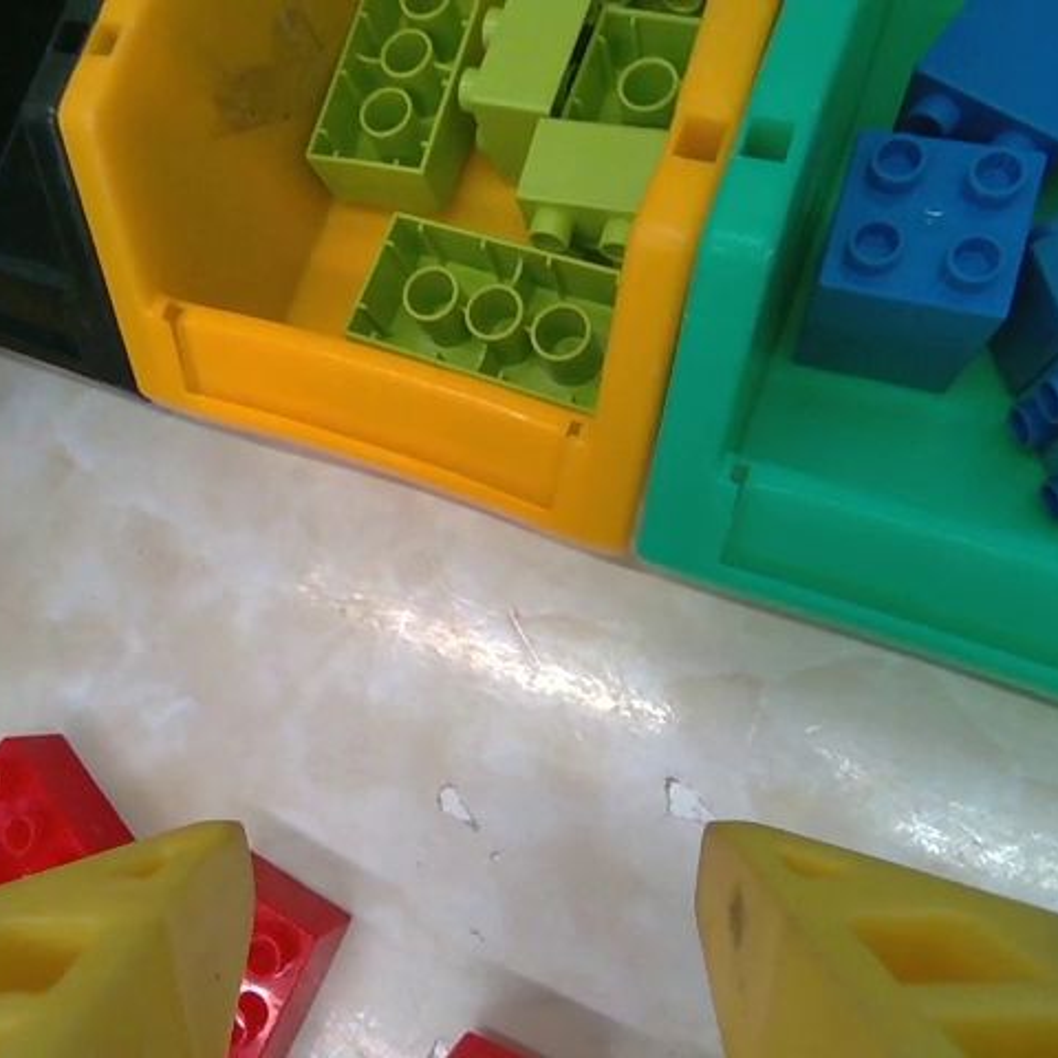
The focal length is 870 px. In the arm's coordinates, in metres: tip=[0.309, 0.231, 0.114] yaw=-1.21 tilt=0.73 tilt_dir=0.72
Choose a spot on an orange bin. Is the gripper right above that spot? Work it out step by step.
Orange bin: pixel (404, 402)
Where the gripper would land: (611, 798)
Gap right in the image ≈ -0.031 m
Gap up in the image ≈ 0.078 m
Image right, in the arm's axes = (cos(yaw), sin(yaw)) = (cos(-1.21), sin(-1.21)) = (0.353, -0.936)
Image up, in the arm's axes = (-sin(yaw), cos(yaw)) = (0.936, 0.353)
Move = gap right × image right + gap up × image up = -0.031 × (0.353, -0.936) + 0.078 × (0.936, 0.353) = (0.062, 0.057) m
Target = tip + move = (0.309, 0.231) + (0.062, 0.057) = (0.371, 0.288) m
Distance to move = √(0.062² + 0.057²) = 0.084 m
Lined up (within 0.02 m)? 0.084 ≥ 0.02, so no
